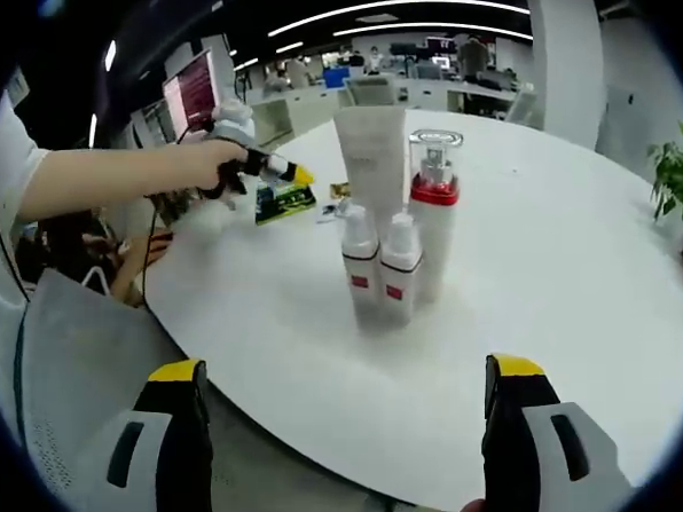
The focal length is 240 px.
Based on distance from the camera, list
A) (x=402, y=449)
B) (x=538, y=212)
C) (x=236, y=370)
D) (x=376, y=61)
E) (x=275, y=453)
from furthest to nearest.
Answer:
(x=376, y=61)
(x=538, y=212)
(x=236, y=370)
(x=275, y=453)
(x=402, y=449)

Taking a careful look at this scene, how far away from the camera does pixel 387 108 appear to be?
150 mm

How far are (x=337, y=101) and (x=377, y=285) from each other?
261.2 cm

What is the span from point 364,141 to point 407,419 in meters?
0.231

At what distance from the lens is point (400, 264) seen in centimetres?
17.5

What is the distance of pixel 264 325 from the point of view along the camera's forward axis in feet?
0.852

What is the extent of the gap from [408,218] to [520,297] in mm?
185

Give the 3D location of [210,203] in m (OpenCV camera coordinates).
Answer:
(-0.329, -0.132, 0.537)

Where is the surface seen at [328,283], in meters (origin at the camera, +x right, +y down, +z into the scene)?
(-0.016, 0.033, 0.291)

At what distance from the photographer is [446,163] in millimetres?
154

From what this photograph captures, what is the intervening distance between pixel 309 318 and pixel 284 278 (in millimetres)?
74

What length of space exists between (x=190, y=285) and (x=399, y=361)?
12.66 inches

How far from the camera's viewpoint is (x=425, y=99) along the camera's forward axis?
186.7 cm

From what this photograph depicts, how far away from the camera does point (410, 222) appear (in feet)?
0.535

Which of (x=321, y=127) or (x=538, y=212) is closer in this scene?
(x=538, y=212)

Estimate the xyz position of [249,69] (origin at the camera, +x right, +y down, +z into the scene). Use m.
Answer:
(-2.032, -4.070, 3.852)

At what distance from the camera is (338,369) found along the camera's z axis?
0.694 ft

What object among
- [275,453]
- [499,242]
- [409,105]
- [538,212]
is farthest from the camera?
[409,105]

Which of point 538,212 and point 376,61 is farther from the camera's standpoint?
point 376,61

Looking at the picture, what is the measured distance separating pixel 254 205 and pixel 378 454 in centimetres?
46.8

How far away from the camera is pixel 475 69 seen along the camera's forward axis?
2.586m

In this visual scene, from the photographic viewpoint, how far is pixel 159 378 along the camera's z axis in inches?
2.86

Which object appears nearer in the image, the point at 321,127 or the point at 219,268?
the point at 219,268
